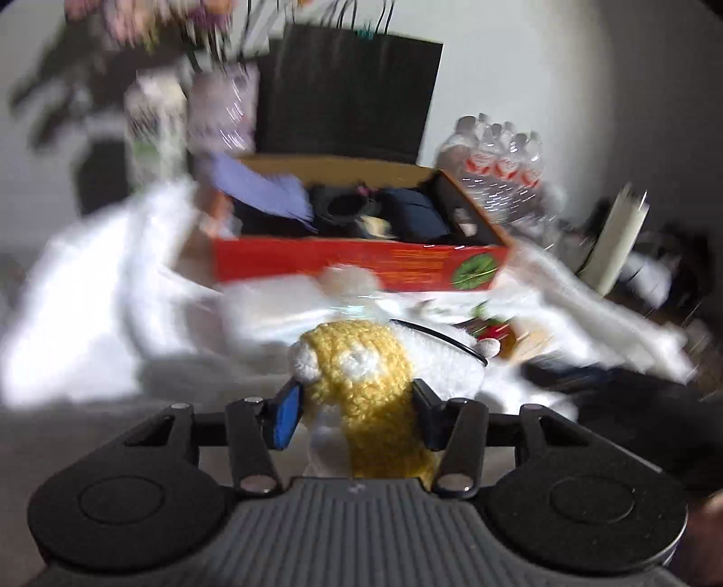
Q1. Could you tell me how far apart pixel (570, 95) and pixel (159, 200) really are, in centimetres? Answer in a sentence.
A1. The vector from pixel (570, 95) to pixel (159, 200) has a length of 79.6 cm.

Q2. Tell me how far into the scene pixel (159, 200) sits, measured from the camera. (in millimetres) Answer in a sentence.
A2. In this image, the depth of pixel (159, 200) is roughly 338 mm.

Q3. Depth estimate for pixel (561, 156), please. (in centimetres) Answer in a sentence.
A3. Relative to the camera, pixel (561, 156) sits at a depth of 61.8 cm.

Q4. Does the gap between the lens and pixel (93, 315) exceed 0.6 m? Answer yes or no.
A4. No.

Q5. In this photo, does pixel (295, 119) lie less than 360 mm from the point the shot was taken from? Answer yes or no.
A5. No.

